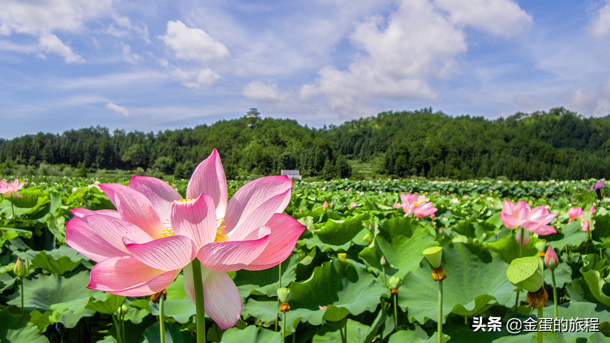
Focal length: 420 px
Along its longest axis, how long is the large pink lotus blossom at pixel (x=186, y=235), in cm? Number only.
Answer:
25.6
